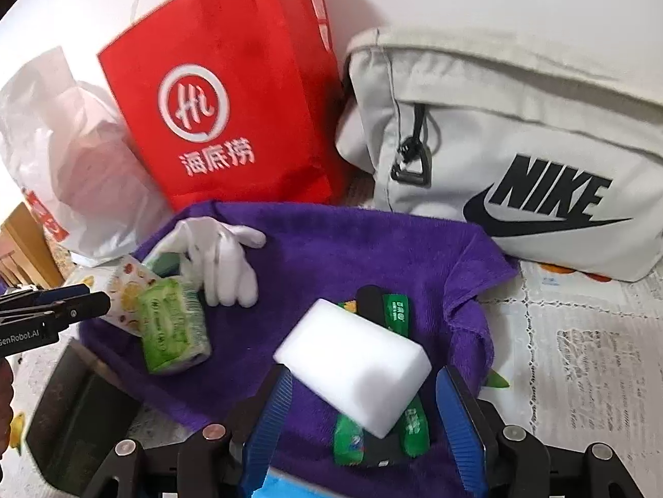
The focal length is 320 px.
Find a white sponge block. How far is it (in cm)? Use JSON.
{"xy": [364, 368], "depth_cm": 15.8}
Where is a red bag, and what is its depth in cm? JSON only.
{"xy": [225, 82], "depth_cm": 21.6}
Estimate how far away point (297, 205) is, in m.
0.288
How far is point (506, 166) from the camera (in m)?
0.193
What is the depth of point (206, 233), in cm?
24.8
